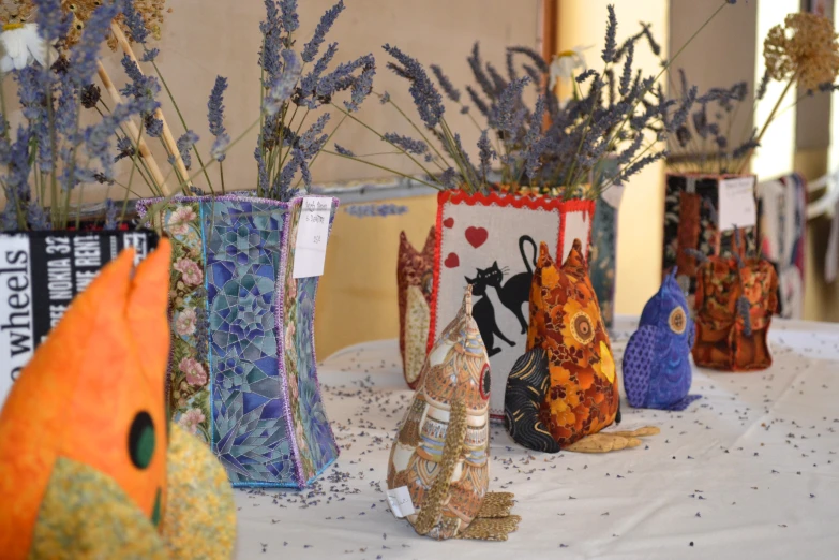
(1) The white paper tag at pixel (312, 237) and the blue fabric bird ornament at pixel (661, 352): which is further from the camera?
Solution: blue fabric bird ornament
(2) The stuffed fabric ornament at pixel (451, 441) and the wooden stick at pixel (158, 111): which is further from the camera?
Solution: wooden stick
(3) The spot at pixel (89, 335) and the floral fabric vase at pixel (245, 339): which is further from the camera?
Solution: floral fabric vase at pixel (245, 339)
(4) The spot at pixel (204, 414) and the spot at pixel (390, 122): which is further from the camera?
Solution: spot at pixel (390, 122)
